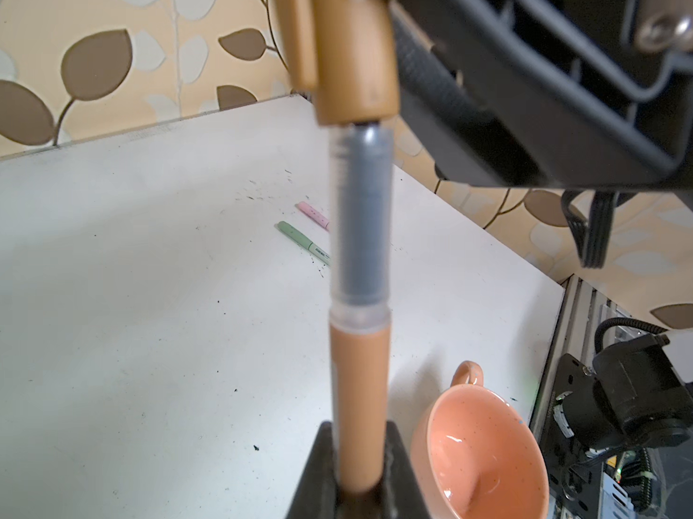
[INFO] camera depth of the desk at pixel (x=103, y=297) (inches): 13.7
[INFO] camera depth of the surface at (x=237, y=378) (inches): 13.0
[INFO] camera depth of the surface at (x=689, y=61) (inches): 2.1
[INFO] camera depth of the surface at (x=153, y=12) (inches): 19.1
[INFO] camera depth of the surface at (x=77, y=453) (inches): 10.4
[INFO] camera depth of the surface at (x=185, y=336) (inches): 13.5
